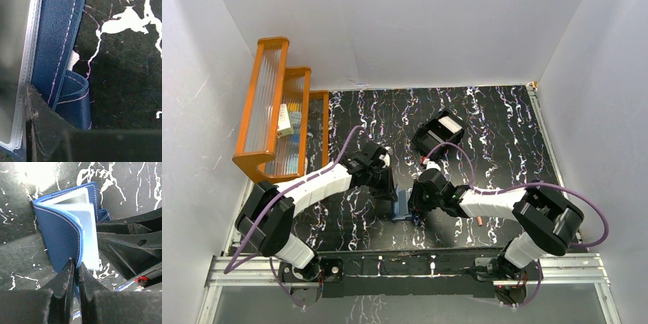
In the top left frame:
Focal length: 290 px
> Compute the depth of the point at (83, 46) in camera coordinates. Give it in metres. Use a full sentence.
By my estimate, the point at (83, 46) is 0.138 meters from the camera.
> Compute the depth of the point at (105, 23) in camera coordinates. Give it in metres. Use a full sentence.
By my estimate, the point at (105, 23) is 0.131 meters from the camera.
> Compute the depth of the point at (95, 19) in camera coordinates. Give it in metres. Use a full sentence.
By my estimate, the point at (95, 19) is 0.132 meters from the camera.
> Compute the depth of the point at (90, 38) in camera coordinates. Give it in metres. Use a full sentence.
By my estimate, the point at (90, 38) is 0.135 meters from the camera.
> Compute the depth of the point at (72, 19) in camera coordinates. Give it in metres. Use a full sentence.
By my estimate, the point at (72, 19) is 0.130 meters from the camera.
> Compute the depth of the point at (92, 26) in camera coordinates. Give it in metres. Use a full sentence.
By my estimate, the point at (92, 26) is 0.133 meters from the camera.
